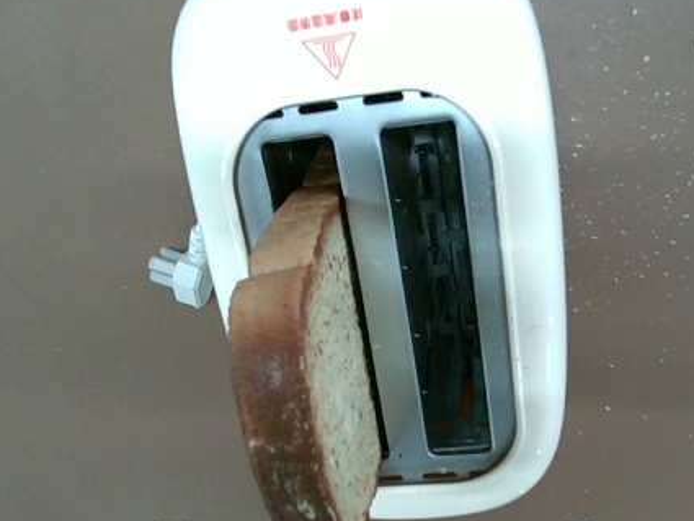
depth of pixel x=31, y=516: 0.52 meters.
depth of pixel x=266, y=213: 0.23 meters.
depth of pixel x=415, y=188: 0.22 meters.
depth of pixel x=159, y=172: 0.40 meters.
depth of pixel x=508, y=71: 0.19 meters.
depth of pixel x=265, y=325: 0.17 meters.
